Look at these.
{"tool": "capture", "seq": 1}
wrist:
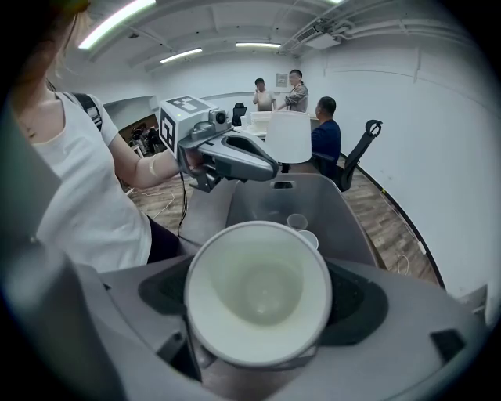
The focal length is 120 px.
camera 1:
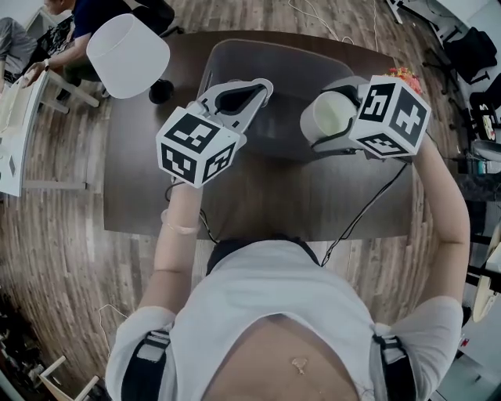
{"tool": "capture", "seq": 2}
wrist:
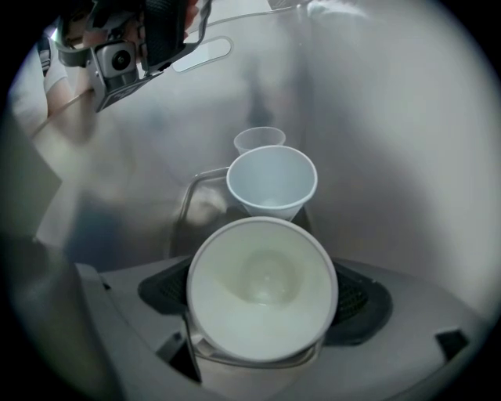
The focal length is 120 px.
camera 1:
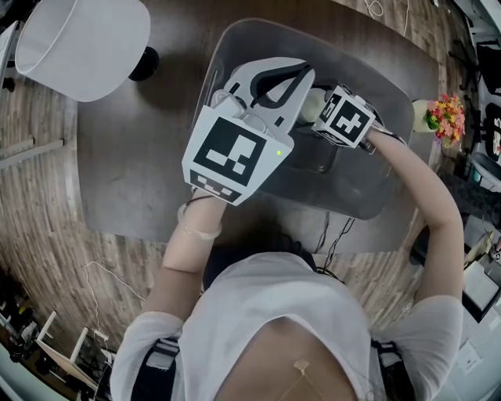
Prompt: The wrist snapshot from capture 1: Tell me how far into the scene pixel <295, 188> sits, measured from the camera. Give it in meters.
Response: 0.335 m

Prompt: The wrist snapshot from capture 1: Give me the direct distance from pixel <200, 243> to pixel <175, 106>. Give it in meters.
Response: 0.435 m

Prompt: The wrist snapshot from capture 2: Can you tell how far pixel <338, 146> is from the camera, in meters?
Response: 0.234 m

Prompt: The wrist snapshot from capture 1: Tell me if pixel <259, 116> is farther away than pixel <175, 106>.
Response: Yes

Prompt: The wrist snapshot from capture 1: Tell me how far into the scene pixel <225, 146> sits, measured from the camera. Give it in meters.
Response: 0.152 m

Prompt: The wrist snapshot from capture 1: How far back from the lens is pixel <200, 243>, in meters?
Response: 0.420 m

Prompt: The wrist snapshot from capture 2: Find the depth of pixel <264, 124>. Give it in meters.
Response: 0.330 m

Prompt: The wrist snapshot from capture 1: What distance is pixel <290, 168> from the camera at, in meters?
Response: 0.749 m

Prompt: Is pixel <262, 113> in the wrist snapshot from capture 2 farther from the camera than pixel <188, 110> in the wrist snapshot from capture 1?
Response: Yes

